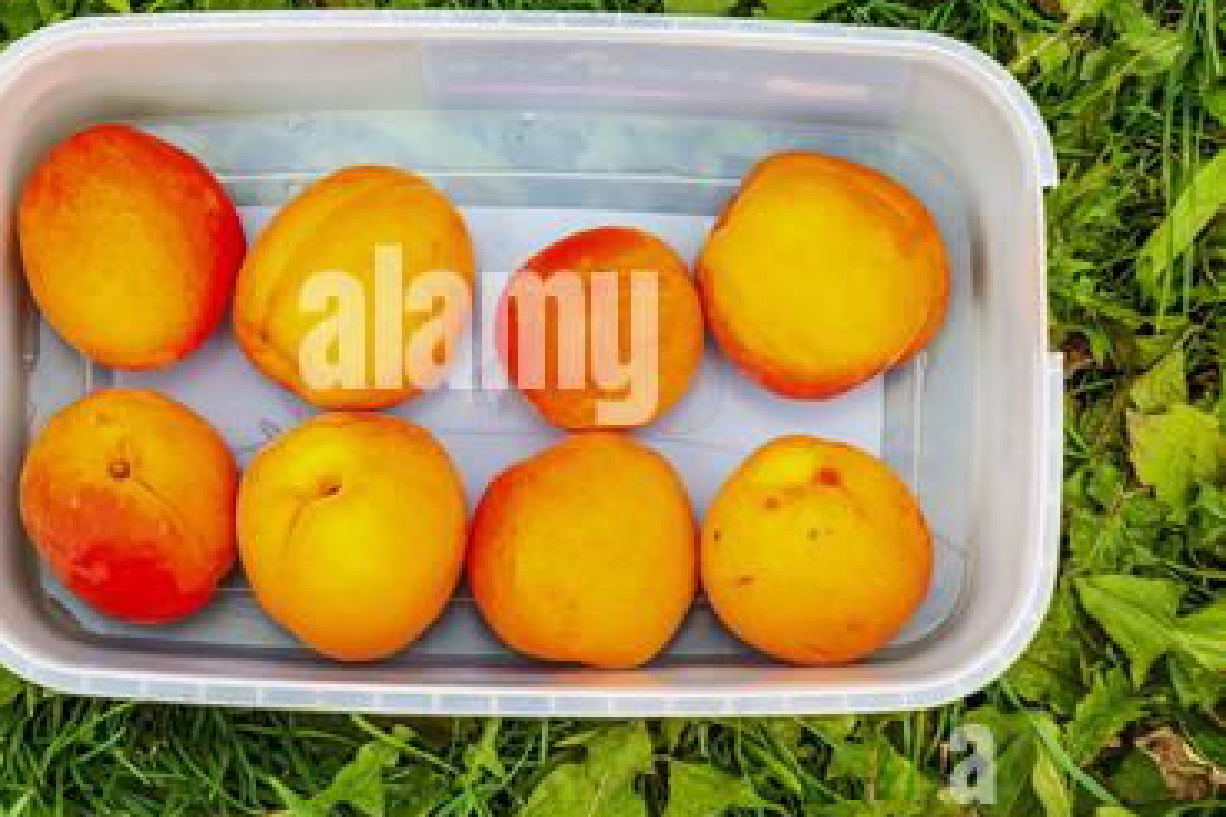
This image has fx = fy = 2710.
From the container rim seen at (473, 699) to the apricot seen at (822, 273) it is 10.9 centimeters.
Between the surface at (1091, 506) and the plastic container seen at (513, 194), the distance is 14.1 centimeters.
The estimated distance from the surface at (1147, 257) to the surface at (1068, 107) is 3.7 centimeters.
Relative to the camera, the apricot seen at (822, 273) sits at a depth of 53.7 centimeters.
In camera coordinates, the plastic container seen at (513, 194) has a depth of 58.4 centimeters.
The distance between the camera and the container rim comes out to 53.4 centimeters.
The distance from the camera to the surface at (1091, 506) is 58.2 centimeters.
